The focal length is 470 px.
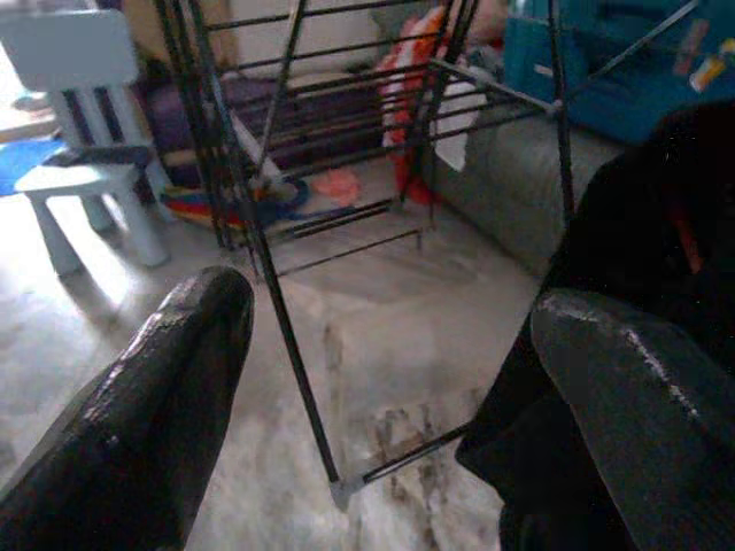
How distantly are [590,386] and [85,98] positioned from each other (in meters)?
1.377

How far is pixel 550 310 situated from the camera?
0.097 metres

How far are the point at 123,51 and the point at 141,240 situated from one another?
0.446 meters

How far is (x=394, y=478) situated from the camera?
30.21 inches

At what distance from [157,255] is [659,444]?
127.6 cm

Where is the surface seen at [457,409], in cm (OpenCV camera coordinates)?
(16.0, 25.2, 85.8)

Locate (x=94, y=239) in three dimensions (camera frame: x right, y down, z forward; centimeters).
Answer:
(-78.6, -9.5, 132.2)

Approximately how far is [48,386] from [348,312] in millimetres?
624

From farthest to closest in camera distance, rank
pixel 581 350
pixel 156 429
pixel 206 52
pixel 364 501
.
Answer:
pixel 364 501
pixel 206 52
pixel 581 350
pixel 156 429

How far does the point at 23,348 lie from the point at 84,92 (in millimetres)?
625

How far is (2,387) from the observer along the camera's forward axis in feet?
3.061

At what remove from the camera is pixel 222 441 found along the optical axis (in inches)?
3.47

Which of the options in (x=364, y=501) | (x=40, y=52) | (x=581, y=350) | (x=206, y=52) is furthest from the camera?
(x=40, y=52)

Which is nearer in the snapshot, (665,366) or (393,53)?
(665,366)

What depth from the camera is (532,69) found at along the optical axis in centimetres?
90.3

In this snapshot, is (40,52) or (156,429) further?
(40,52)

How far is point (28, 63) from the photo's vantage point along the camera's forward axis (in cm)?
108.6

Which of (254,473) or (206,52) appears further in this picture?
(254,473)

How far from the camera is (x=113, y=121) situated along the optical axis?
1205 mm

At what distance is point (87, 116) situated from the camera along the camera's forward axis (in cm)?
117.4

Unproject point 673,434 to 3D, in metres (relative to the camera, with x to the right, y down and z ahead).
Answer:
(0.041, 0.022, 0.063)

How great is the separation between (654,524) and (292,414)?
85.0cm

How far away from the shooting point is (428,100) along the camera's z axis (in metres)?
1.038
